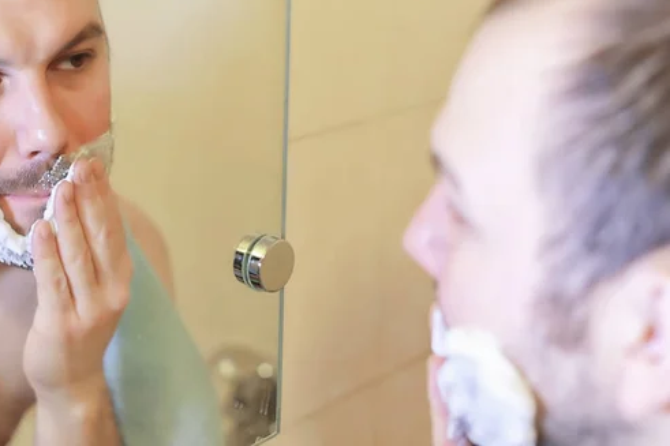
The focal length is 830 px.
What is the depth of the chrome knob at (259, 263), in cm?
70.3
